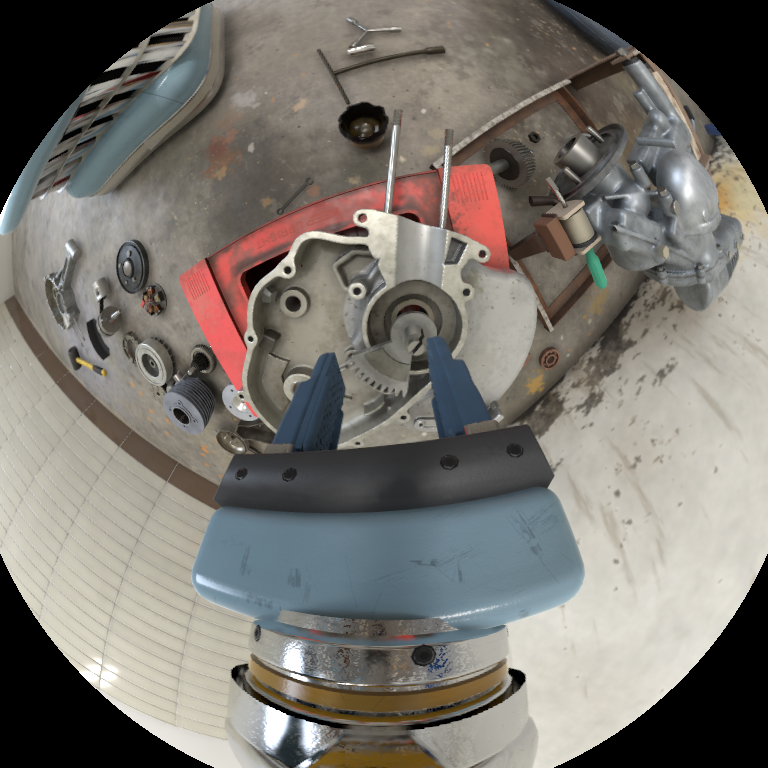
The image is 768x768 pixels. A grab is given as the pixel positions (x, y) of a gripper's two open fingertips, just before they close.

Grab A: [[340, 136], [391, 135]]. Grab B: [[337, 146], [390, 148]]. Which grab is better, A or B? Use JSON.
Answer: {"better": "A", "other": "slips"}

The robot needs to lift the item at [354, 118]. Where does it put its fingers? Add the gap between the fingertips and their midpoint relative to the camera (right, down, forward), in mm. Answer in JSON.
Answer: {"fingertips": [[341, 140], [392, 130]], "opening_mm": 90, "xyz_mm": [-30, -433, 286]}

